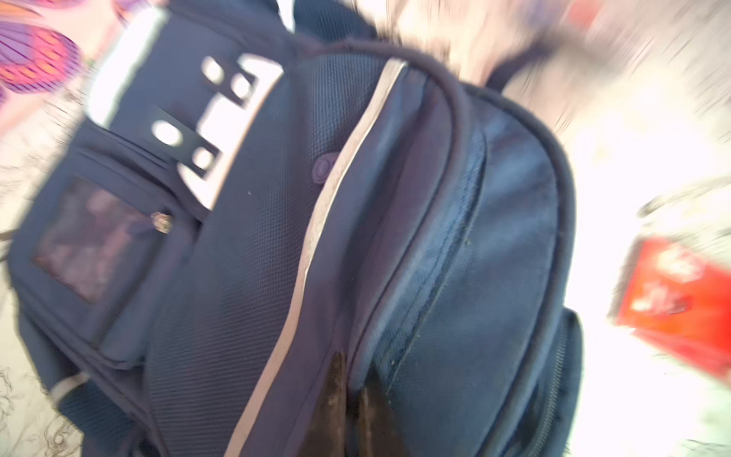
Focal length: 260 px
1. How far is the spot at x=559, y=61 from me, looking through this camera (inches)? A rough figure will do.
approx. 11 in
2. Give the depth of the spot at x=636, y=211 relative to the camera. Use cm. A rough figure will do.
approx. 23 cm
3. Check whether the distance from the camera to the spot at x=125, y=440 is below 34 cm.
yep
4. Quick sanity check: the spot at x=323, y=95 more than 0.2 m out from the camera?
nope
